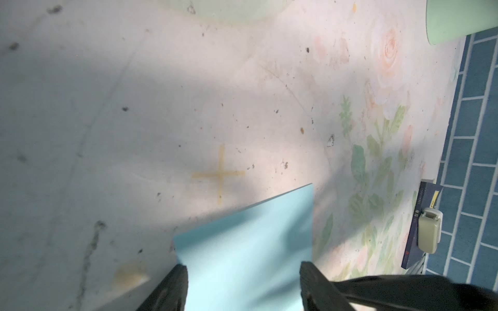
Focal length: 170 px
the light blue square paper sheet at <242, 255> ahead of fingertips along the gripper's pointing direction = 0.02 m
